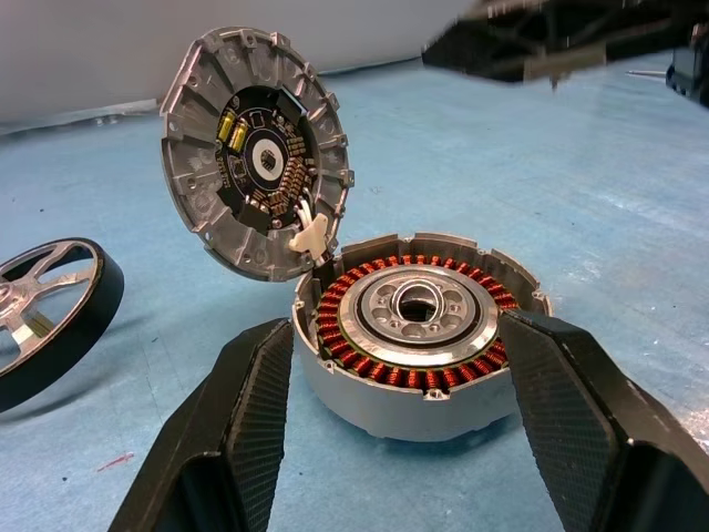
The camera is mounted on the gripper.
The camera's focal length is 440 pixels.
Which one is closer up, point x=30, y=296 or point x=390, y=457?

Point x=390, y=457

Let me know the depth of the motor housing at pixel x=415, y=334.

150 mm

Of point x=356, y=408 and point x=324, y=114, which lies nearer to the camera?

Point x=356, y=408

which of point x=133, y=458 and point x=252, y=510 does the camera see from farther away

Point x=133, y=458

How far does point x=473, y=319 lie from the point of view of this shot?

152 mm

